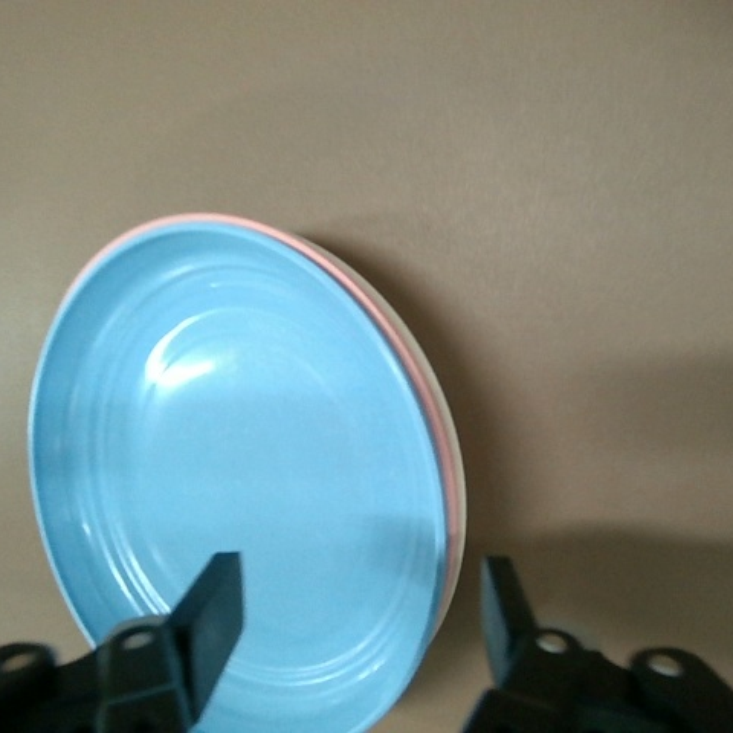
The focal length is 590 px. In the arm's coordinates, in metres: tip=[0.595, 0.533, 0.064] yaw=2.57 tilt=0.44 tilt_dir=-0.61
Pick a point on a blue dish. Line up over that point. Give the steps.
Blue dish: at (235, 460)
Spot straight below the gripper: (429, 528)
Gap right in the picture ≈ -0.093 m
Gap up in the picture ≈ 0.013 m
Picture right, in the arm's axes = (cos(yaw), sin(yaw)) = (cos(2.57), sin(2.57)) = (-0.841, 0.541)
Picture up, in the arm's axes = (-sin(yaw), cos(yaw)) = (-0.541, -0.841)
Move = gap right × picture right + gap up × picture up = -0.093 × (-0.841, 0.541) + 0.013 × (-0.541, -0.841) = (0.071, -0.061) m
Target = tip + move = (0.595, 0.533) + (0.071, -0.061) = (0.666, 0.472) m
Distance to move = √(0.071² + (-0.061)²) = 0.094 m
Lined up before the move (within 0.02 m)? 0.094 ≥ 0.02, so no
